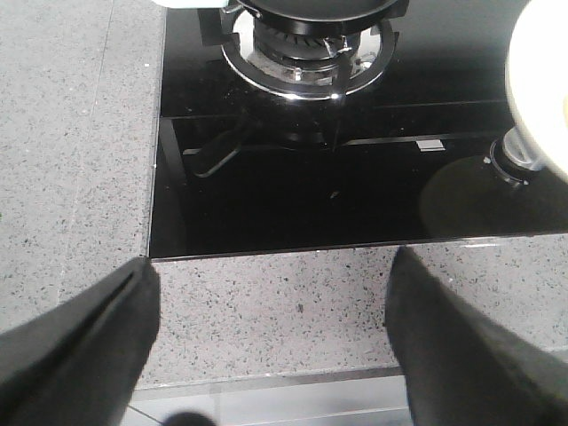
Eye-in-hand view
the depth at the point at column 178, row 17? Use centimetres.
It's roughly 47.5 cm from the lens.

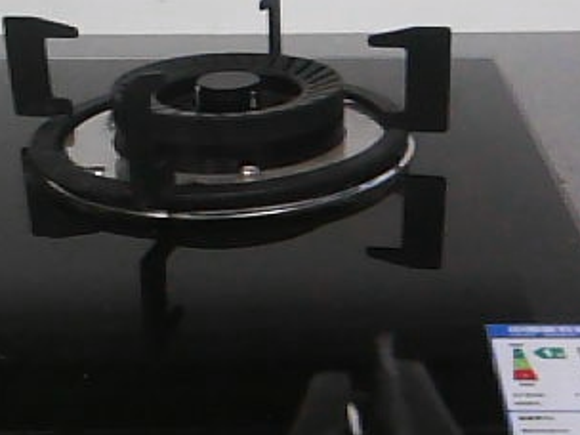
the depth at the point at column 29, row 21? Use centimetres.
It's roughly 45.6 cm from the lens.

